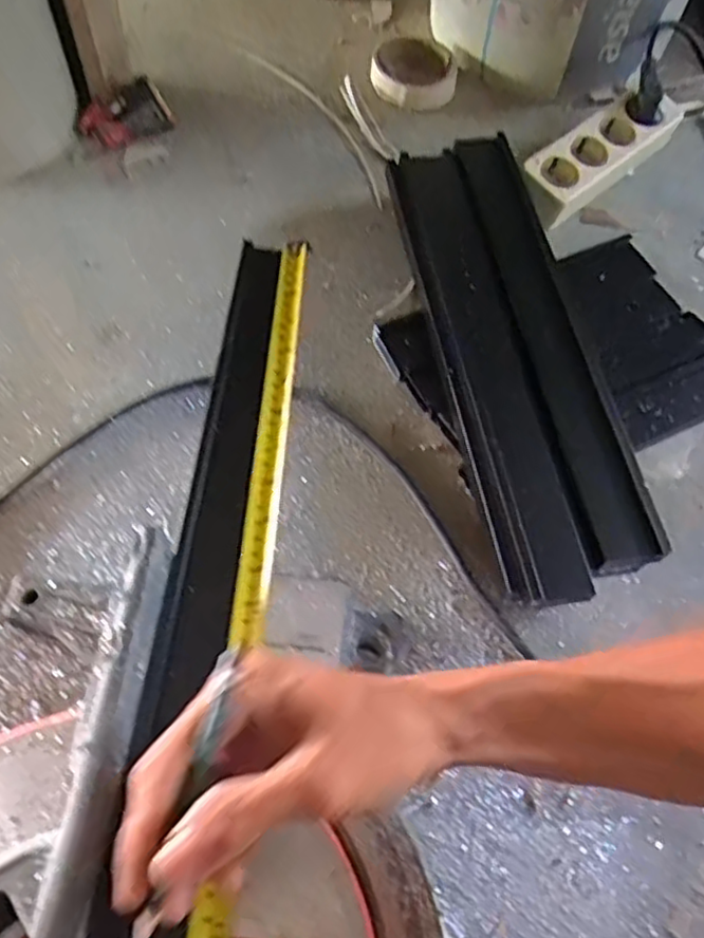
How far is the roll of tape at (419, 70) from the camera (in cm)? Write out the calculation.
Edge pixels: (369, 72), (457, 72)
True size ≈ 9.4 cm
Size in pixels = 457 - 369 = 88 px
Focal length ≈ 730 px
Depth = focal length × true size / size in pixels = 730 × 9.4 / 88 = 78.0 cm
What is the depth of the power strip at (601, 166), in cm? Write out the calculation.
Edge pixels: (538, 215), (690, 103)
True size ≈ 18.1 cm
Size in pixels = √((690 - 538)² + (215 - 103)²) = 189 px
Depth = focal length × true size / size in pixels = 730 × 18.1 / 189 = 69.9 cm
